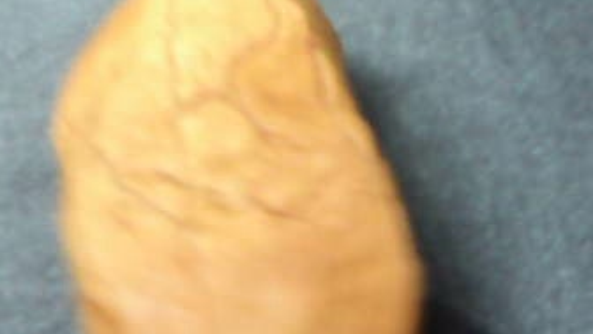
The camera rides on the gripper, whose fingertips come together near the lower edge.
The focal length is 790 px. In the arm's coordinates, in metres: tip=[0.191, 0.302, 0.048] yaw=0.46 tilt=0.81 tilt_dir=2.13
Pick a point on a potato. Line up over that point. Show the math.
Potato: pixel (228, 248)
Spot straight below the gripper: (204, 328)
Error right in the picture ≈ 0.005 m
Error up in the picture ≈ 0.006 m
Picture right, in the arm's axes = (cos(yaw), sin(yaw)) = (cos(0.46), sin(0.46)) = (0.896, 0.444)
Picture up, in the arm's axes = (-sin(yaw), cos(yaw)) = (-0.444, 0.896)
Move = error right · picture right + error up · picture up = 0.005 · (0.896, 0.444) + 0.006 · (-0.444, 0.896) = (0.002, 0.008) m
Goal = tip + move = (0.191, 0.302) + (0.002, 0.008) = (0.193, 0.310) m
Distance to move = √(0.002² + 0.008²) = 0.008 m
Lined up to begin with (within 0.02 m)? 0.008 < 0.02, so yes
